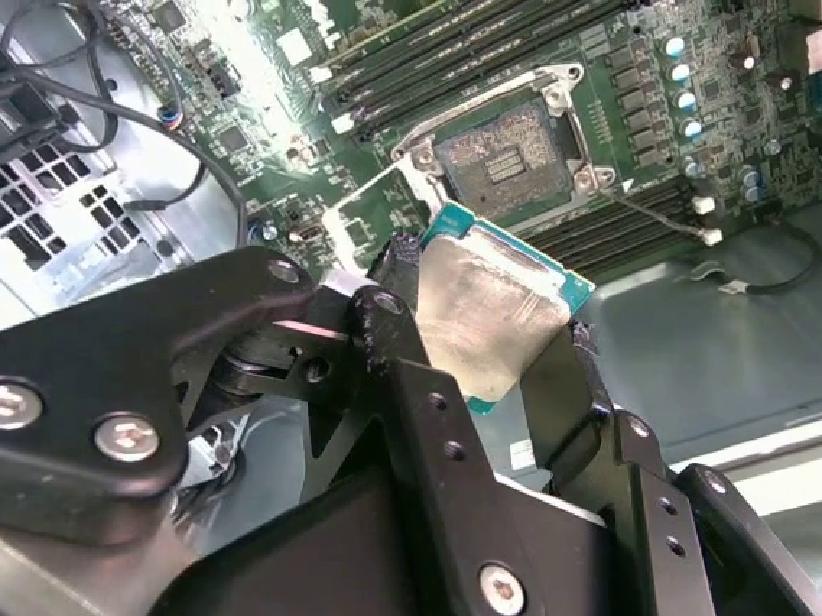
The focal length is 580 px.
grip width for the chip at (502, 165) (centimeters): 5.7
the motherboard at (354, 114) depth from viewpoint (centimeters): 27.3
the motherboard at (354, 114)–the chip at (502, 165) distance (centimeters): 7.8
